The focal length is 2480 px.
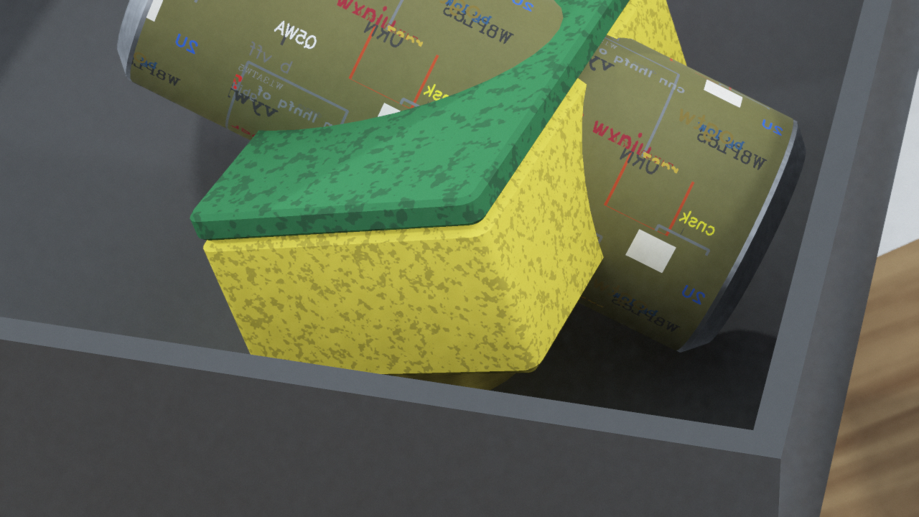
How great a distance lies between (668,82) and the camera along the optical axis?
49.0 centimetres

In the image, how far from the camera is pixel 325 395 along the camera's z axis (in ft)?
1.379

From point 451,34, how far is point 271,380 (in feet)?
0.306

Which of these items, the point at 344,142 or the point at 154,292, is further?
the point at 154,292

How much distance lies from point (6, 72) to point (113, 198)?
61 millimetres

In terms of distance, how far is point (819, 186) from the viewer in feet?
1.485

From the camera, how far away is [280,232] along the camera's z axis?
18.32 inches

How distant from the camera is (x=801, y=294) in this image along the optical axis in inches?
16.96

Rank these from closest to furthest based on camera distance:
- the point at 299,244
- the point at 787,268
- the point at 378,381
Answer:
the point at 378,381, the point at 299,244, the point at 787,268

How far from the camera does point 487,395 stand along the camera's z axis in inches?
16.38

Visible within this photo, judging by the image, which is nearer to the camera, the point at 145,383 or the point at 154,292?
the point at 145,383

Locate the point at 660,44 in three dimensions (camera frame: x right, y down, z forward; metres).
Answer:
(0.042, -0.044, 0.514)

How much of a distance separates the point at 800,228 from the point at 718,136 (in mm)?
76

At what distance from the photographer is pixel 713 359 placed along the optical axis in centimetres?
52.4

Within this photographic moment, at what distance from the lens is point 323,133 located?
0.485 m

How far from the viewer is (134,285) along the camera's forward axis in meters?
0.552

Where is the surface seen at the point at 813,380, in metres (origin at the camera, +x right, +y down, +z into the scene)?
(0.063, 0.022, 0.438)

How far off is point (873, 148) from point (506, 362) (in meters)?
0.093

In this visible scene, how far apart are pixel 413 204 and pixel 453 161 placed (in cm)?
1.3

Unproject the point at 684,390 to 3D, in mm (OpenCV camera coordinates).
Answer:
(47, 28, 517)

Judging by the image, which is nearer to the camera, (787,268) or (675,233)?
(675,233)

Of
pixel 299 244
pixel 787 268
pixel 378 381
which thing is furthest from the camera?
pixel 787 268

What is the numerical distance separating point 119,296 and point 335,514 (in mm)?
128
